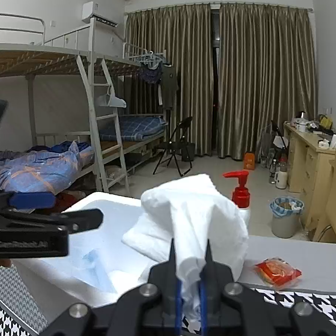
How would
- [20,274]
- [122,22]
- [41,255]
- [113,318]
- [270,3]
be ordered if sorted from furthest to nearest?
[122,22]
[270,3]
[20,274]
[41,255]
[113,318]

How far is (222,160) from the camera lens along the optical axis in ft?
12.18

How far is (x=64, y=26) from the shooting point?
2.49 meters

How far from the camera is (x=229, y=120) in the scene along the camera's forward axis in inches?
143.43

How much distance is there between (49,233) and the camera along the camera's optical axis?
130 mm

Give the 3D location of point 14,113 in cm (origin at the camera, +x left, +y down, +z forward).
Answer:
(173.6, -63.9, 208.2)

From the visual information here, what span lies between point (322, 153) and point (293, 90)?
220.5cm

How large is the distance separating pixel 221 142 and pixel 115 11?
315.1cm

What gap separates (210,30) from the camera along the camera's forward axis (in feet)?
10.86

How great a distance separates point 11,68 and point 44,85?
0.88 metres

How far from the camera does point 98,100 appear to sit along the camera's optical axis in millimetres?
2094

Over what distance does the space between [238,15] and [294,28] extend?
0.96 meters

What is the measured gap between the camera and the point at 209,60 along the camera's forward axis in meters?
3.48

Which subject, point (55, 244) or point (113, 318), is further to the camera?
point (55, 244)

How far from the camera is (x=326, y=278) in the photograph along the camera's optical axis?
0.32 metres

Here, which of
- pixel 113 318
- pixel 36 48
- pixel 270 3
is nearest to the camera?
pixel 113 318

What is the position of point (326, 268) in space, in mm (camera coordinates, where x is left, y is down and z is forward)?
(-318, 199, 346)

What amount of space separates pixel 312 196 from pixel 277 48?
2.71m

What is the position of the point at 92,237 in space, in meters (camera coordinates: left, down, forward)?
(0.109, 0.096, 0.302)

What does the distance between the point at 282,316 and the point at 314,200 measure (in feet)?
6.08

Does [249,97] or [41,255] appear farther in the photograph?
[249,97]

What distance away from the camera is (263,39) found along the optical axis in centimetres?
306.1
